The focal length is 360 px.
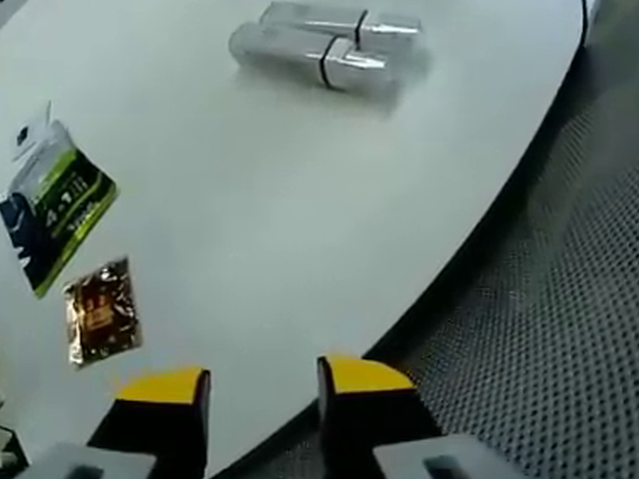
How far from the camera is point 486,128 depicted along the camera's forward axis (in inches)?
7.82

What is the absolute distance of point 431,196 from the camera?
0.19m

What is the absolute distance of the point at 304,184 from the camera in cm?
21.1

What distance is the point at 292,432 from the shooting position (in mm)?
171

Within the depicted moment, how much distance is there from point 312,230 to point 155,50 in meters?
0.26

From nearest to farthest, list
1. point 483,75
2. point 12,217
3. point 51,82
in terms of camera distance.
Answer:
point 483,75, point 12,217, point 51,82

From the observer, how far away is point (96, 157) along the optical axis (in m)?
0.26

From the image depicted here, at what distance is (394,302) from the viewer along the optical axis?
17.9 cm

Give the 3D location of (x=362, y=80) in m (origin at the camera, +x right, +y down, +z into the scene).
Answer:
(0.030, -0.100, 0.213)

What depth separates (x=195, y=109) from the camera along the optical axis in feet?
0.82

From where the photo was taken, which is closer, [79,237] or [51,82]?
[79,237]

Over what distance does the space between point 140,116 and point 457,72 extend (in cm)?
25.3

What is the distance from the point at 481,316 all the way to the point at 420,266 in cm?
4.3

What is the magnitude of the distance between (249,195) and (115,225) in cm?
10.7

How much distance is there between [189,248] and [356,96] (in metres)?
0.15

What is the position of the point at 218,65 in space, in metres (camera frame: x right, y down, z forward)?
(-0.080, -0.142, 0.262)

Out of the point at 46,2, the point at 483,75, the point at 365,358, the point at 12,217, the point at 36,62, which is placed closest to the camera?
the point at 365,358

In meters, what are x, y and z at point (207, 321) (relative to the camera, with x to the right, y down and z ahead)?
(-0.062, 0.048, 0.194)

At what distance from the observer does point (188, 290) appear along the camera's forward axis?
0.20 metres

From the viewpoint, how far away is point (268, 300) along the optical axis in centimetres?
19.2

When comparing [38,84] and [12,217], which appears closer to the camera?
[12,217]

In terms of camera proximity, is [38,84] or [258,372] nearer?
[258,372]

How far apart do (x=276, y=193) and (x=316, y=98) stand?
74 millimetres
